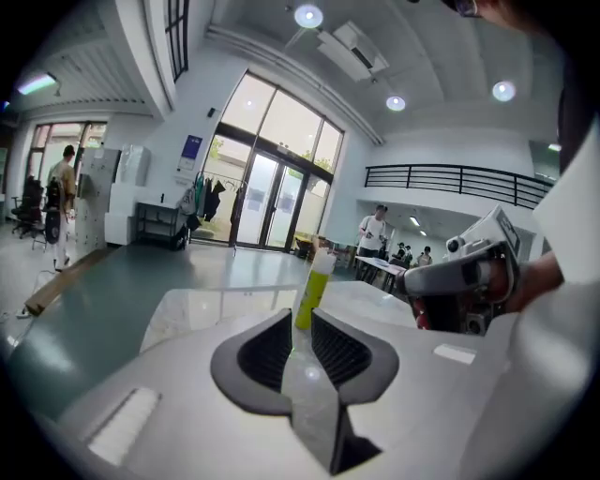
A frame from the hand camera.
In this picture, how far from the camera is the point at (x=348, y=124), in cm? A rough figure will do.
380
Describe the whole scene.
A gripper with dark, ribbed jaws is over a pale table, with a yellow-green and white cylinder standing by its tips. At the right, someone's arm is next to a grey and black device. Behind them is a high-ceilinged room with tall glass doors, a railed balcony and several people in the background.
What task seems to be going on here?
The gripper seems to be picking up or placing a small cylindrical object on the table.
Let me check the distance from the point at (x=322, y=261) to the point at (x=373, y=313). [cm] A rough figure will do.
45
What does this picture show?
A fisheye view from a gripper shows its dark jaws at a yellow-green and white cylindrical object on a pale table in a large, bright room.
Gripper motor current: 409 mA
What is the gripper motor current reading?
The gripper motor current is 409 mA.
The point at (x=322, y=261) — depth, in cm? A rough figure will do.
37
